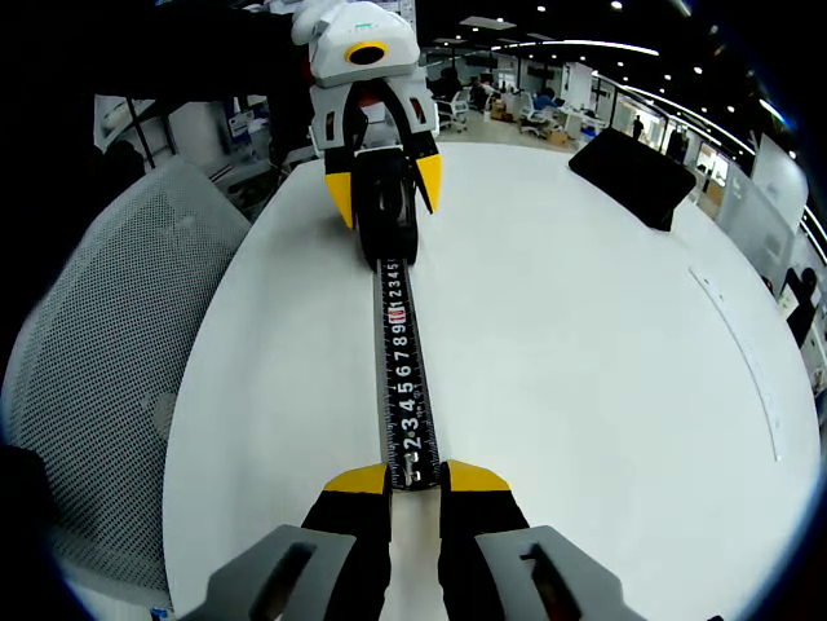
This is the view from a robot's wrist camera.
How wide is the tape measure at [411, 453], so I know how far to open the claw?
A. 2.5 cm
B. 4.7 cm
A

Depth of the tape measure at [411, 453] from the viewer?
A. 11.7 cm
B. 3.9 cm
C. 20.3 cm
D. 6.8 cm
A

